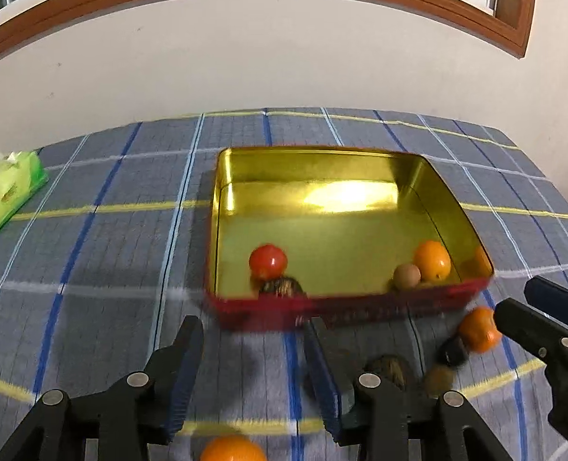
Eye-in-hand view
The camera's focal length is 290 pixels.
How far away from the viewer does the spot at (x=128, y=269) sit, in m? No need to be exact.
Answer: 0.24 metres
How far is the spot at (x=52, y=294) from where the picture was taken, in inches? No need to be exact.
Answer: 8 inches
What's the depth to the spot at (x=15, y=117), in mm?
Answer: 430 millimetres
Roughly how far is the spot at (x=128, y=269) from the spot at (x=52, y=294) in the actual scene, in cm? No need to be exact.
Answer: 9 centimetres
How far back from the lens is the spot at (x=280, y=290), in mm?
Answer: 206 millimetres
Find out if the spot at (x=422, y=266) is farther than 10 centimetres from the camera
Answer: Yes
